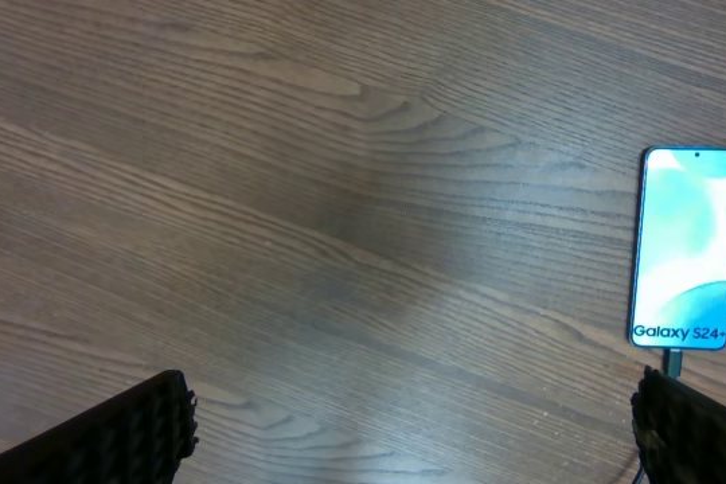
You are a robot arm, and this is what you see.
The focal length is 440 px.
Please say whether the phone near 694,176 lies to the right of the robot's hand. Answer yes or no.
Yes.
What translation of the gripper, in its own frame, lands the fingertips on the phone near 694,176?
22.2cm right, 2.7cm down and 24.7cm forward.
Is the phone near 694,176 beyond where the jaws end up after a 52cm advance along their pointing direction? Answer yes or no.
No.
